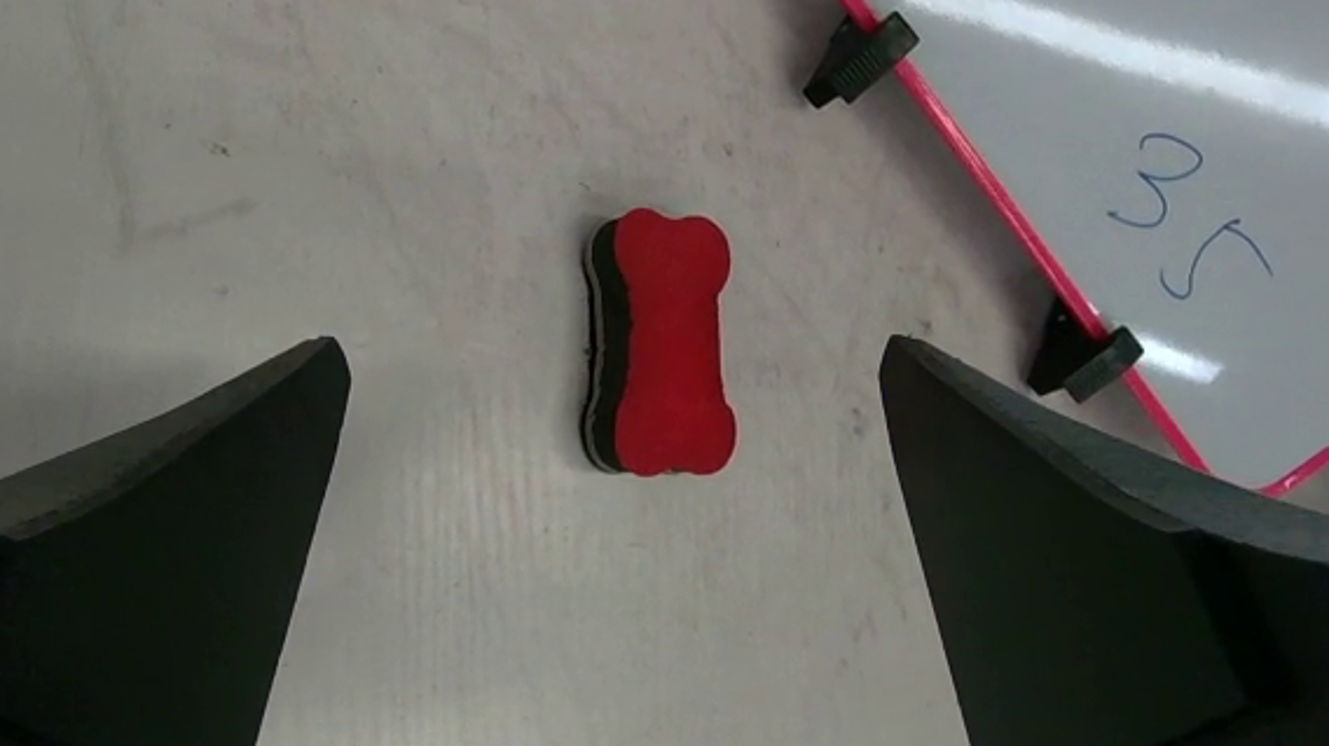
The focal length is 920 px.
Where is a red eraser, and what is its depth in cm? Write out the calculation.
Location: (658, 417)
Edges: (659, 213), (659, 473)
Size in the image = 473 − 213 = 260 px
Actual size ≈ 7.0 cm
Depth = focal length × actual size ÷ size in the image = 920 × 7.0 ÷ 260 = 24.8 cm
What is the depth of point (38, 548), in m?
0.072
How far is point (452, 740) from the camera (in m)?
0.219
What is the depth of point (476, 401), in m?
0.237
